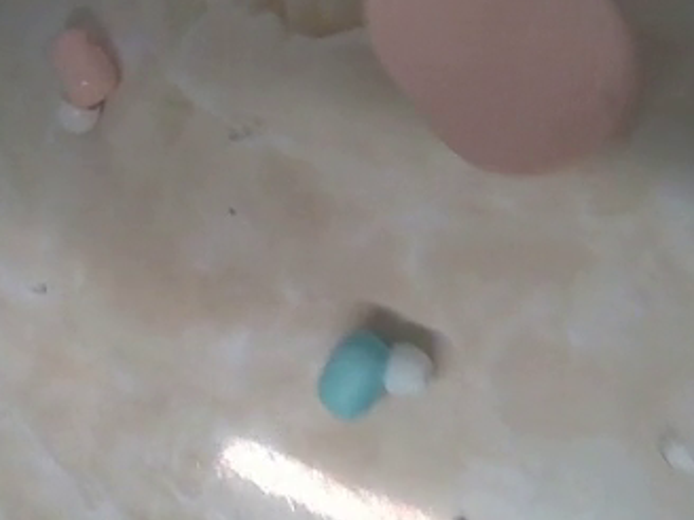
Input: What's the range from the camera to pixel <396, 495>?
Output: 20.4 cm, roughly.
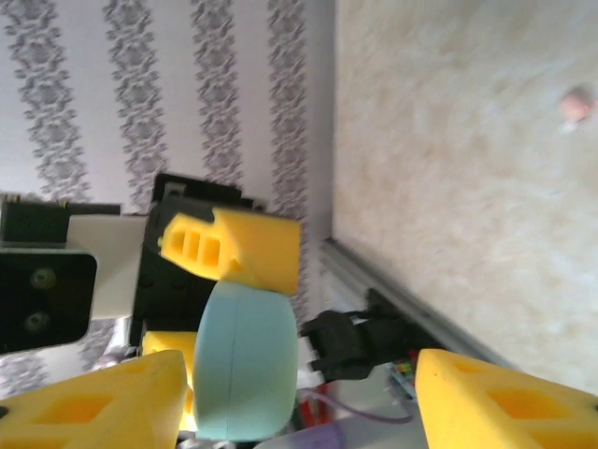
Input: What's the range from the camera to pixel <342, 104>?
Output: 64.7 cm, roughly.
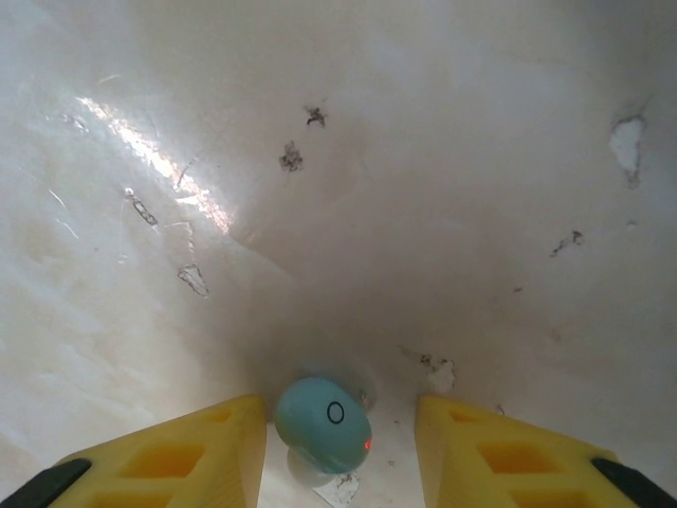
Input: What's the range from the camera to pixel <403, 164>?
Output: 7.1 cm, roughly.
